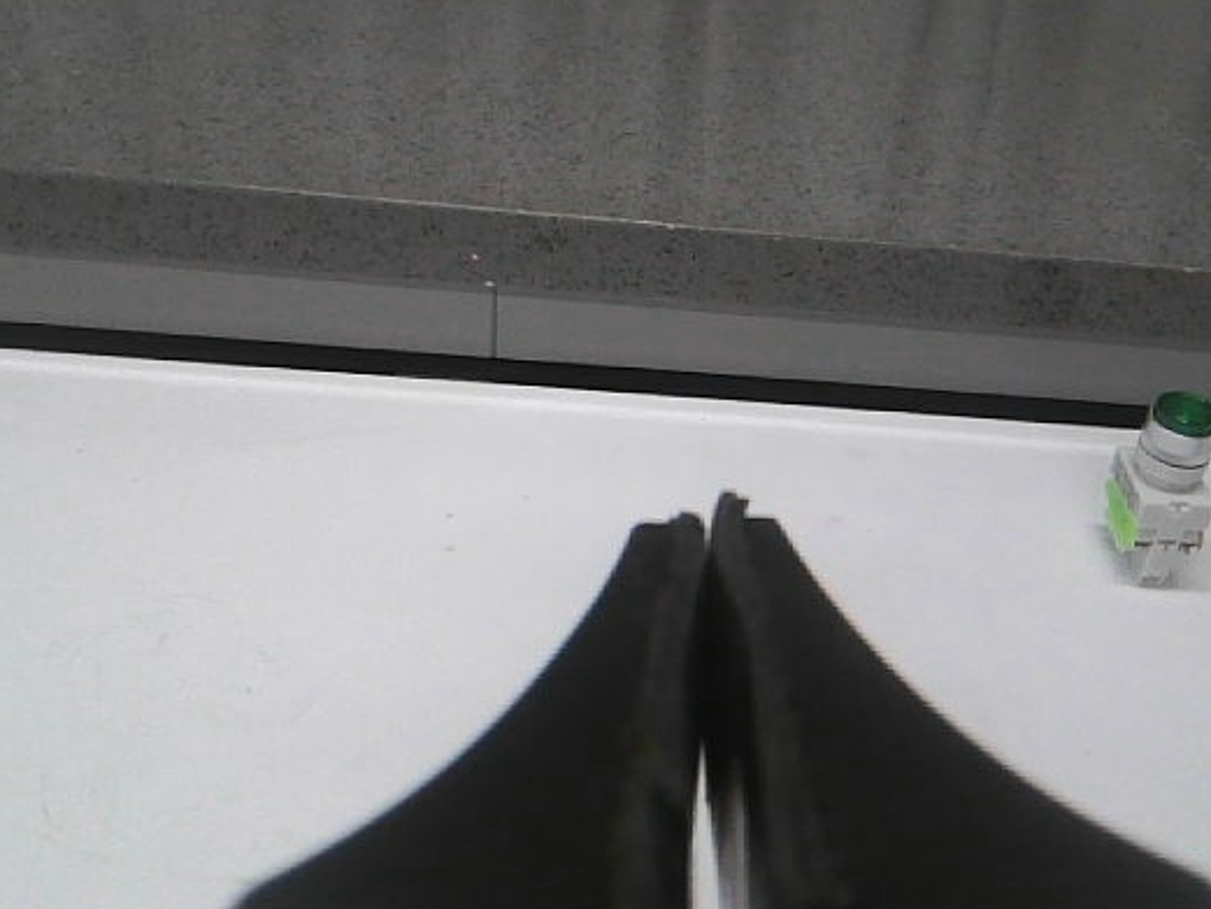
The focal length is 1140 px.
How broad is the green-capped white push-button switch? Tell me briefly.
The physical width of the green-capped white push-button switch comes out to 4.0 cm.
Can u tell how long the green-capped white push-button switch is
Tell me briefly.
A ruler laid along the green-capped white push-button switch would read about 8.4 cm.
